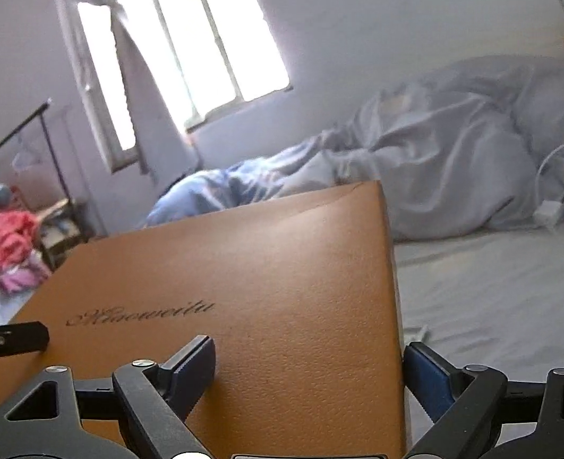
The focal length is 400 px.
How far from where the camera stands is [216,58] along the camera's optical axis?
4.908ft

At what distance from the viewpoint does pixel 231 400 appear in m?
0.120

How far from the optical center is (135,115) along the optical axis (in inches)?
56.39

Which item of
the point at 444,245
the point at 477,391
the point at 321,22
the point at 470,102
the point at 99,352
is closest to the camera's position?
the point at 477,391

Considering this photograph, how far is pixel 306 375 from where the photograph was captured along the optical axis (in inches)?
4.73

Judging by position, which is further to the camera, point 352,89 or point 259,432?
point 352,89

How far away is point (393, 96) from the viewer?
3.600 ft

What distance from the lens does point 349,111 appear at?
1.342 metres

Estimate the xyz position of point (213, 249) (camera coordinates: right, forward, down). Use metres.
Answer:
(-0.036, 0.208, 0.010)

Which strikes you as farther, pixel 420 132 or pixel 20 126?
pixel 20 126

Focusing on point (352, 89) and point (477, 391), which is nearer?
point (477, 391)

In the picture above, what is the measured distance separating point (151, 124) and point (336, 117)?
0.690 m

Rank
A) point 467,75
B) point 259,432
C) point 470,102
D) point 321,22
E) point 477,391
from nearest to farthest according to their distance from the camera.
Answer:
point 477,391
point 259,432
point 470,102
point 467,75
point 321,22

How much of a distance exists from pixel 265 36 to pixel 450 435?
1.567 metres

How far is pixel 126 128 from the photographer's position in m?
1.619

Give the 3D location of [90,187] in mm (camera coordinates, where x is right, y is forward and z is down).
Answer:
(-890, 1706, -204)

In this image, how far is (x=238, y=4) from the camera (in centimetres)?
140.5

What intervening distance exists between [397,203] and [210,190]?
49.3 centimetres

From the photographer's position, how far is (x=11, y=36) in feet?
5.174

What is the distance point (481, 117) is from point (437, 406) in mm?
909

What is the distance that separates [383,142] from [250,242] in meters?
0.870

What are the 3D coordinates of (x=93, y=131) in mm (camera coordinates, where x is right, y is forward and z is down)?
(-846, 1620, -444)
